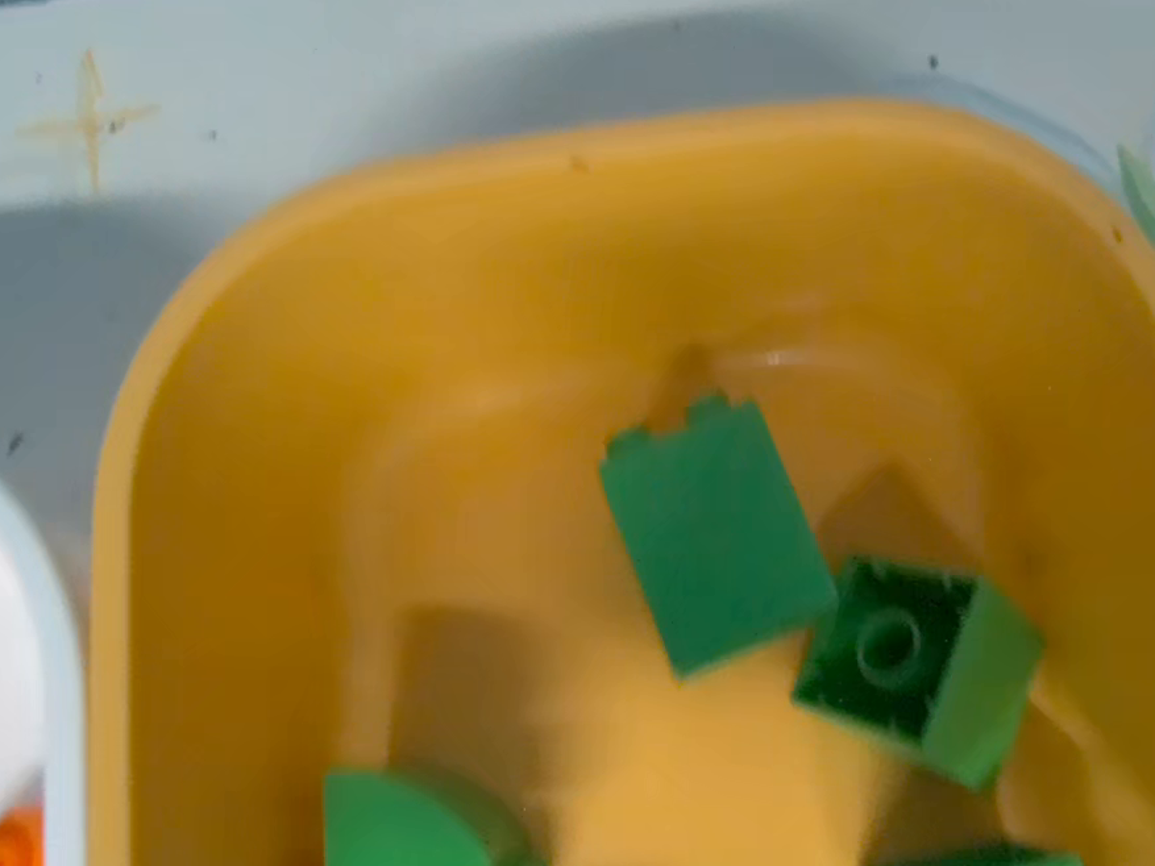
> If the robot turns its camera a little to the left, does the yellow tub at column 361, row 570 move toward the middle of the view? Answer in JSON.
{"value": "yes"}
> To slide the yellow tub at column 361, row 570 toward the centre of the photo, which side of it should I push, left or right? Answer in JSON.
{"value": "left"}
